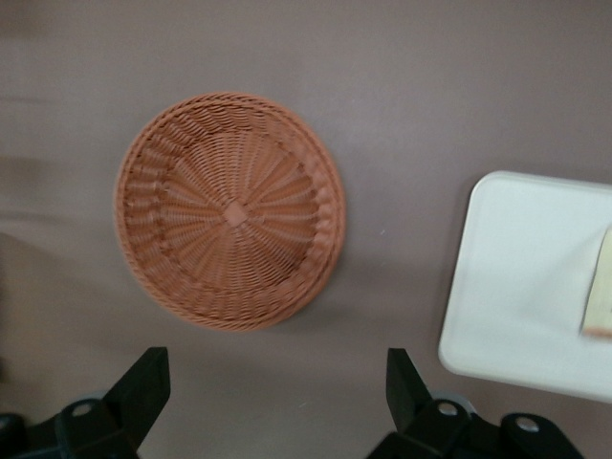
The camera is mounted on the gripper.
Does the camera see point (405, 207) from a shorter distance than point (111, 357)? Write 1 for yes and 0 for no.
1
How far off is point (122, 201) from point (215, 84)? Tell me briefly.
approx 194 mm
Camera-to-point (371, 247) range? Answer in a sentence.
The depth is 493 mm.
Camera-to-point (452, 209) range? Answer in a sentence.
Its depth is about 475 mm.
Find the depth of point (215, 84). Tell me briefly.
Maybe 489 mm.
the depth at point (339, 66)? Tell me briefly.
468 mm.
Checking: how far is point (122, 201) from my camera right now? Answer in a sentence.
The depth is 469 mm.
